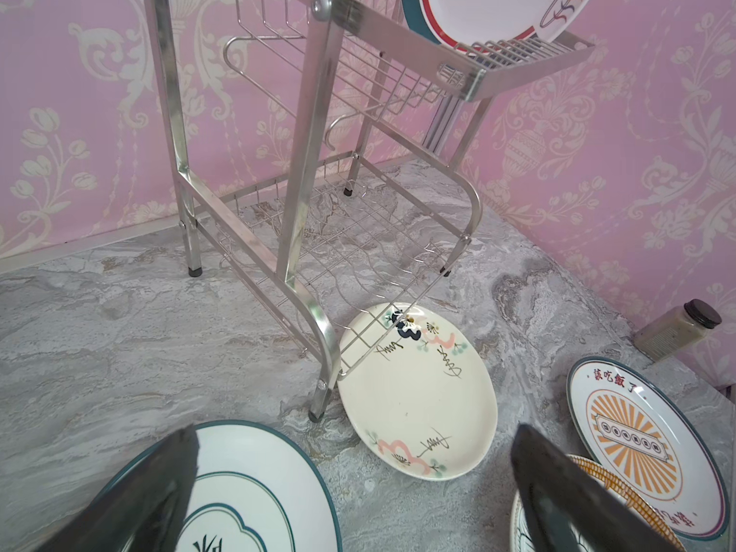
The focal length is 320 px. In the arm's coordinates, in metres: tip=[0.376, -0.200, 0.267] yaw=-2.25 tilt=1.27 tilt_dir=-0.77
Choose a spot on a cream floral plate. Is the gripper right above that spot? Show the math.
Cream floral plate: pixel (417, 394)
Where the gripper would land: below the picture
Offset right in the picture ≈ 0.151 m
Offset up in the picture ≈ 0.140 m
Picture right, in the arm's axes = (cos(yaw), sin(yaw)) = (cos(-2.25), sin(-2.25)) = (-0.628, -0.778)
Picture up, in the arm's axes = (-sin(yaw), cos(yaw)) = (0.778, -0.628)
Move = offset right × picture right + offset up × picture up = 0.151 × (-0.628, -0.778) + 0.140 × (0.778, -0.628) = (0.014, -0.205) m
Goal = tip + move = (0.376, -0.200) + (0.014, -0.205) = (0.390, -0.405) m
Length of the move = √(0.014² + (-0.205)²) = 0.205 m
Lined up (within 0.02 m)? 0.205 ≥ 0.02, so no
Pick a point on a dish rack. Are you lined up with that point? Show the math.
Dish rack: pixel (327, 244)
Where the gripper would land: below the picture
Offset right in the picture ≈ 0.029 m
Offset up in the picture ≈ 0.357 m
Picture right, in the arm's axes = (cos(yaw), sin(yaw)) = (cos(-2.25), sin(-2.25)) = (-0.628, -0.778)
Picture up, in the arm's axes = (-sin(yaw), cos(yaw)) = (0.778, -0.628)
Move = offset right × picture right + offset up × picture up = 0.029 × (-0.628, -0.778) + 0.357 × (0.778, -0.628) = (0.260, -0.247) m
Goal = tip + move = (0.376, -0.200) + (0.260, -0.247) = (0.636, -0.447) m
Length of the move = √(0.260² + (-0.247)²) = 0.359 m
Lined up (within 0.02 m)? 0.359 ≥ 0.02, so no
